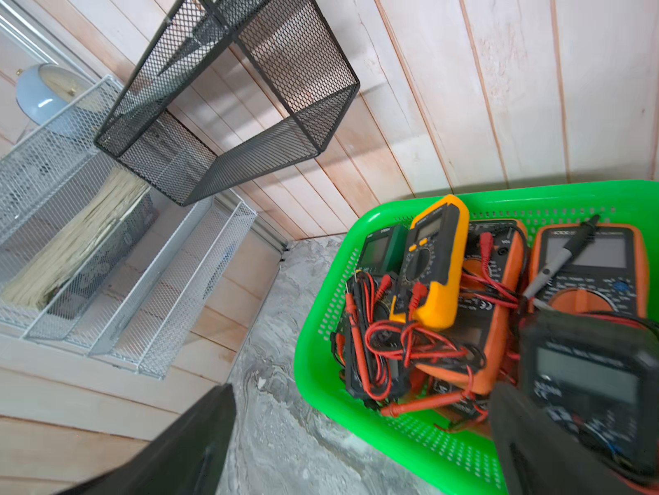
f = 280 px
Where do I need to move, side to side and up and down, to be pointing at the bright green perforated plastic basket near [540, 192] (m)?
Just 0.181 metres right and 0.005 metres up.
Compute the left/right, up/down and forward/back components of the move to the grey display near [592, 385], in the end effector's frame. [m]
Move 0.130 metres right, 0.050 metres down and 0.046 metres forward.
